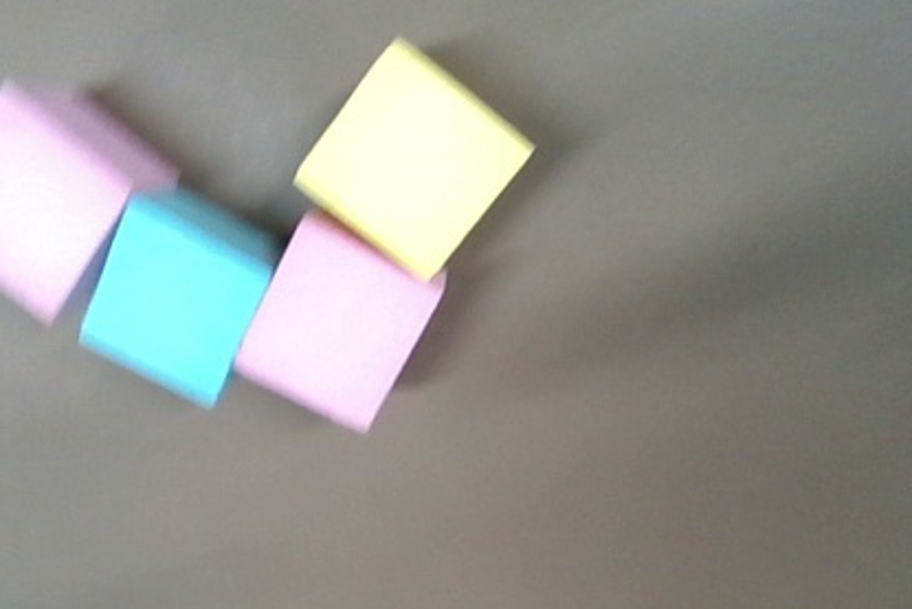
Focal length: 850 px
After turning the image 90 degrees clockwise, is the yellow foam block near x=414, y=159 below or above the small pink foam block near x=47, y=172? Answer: Below.
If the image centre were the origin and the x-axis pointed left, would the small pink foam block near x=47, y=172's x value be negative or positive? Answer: Positive.
